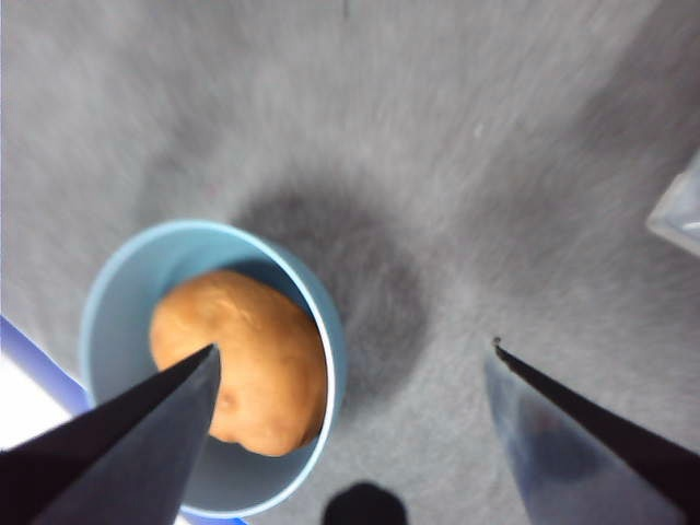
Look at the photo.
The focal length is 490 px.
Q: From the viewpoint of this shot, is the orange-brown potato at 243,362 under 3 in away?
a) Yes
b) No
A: b) No
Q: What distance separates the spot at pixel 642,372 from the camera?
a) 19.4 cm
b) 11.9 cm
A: a) 19.4 cm
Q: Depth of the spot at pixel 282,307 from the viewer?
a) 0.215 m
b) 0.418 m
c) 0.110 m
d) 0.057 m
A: a) 0.215 m
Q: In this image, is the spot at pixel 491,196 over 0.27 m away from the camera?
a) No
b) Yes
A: a) No
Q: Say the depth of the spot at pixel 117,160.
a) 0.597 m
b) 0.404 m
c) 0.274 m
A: c) 0.274 m
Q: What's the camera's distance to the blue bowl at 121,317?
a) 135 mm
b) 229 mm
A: b) 229 mm
